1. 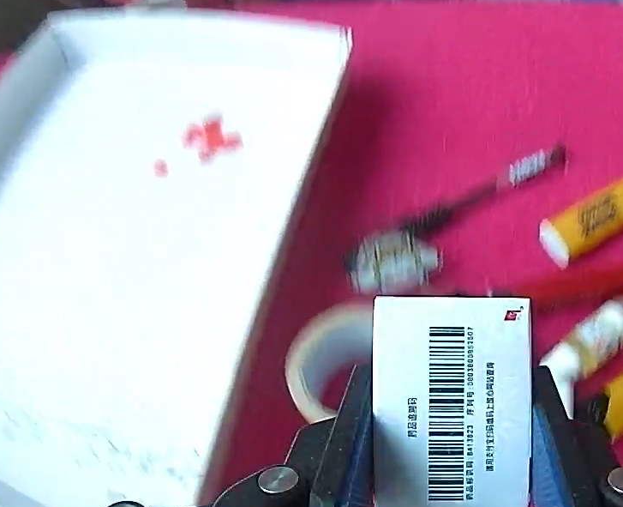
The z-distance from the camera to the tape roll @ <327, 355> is 21.4 cm.
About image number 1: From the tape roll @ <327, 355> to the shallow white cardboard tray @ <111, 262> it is 14.4 cm.
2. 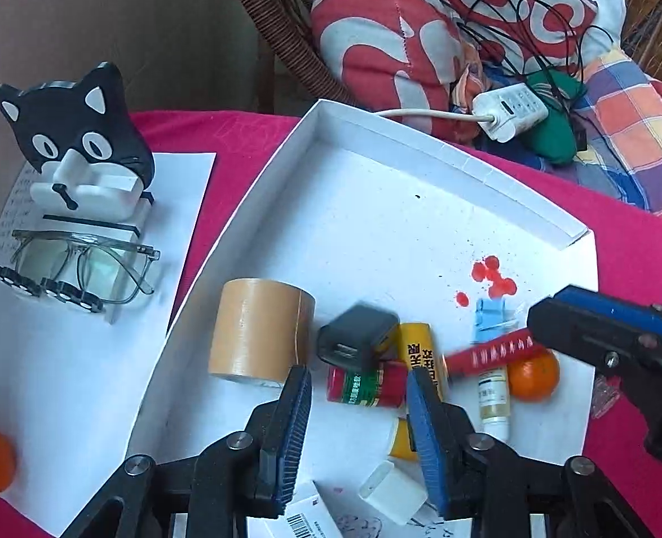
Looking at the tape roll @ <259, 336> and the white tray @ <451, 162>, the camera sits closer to the tape roll.
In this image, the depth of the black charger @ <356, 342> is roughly 18.2 cm.
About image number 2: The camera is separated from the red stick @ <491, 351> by 19.2 cm.
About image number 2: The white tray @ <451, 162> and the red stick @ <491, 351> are 14.5 cm apart.
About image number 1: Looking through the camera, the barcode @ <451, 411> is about 9.8 cm away.
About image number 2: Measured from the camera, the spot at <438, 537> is 16.2 cm away.
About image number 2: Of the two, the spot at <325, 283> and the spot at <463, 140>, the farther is the spot at <463, 140>.
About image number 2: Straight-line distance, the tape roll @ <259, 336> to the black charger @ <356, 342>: 5.3 cm.
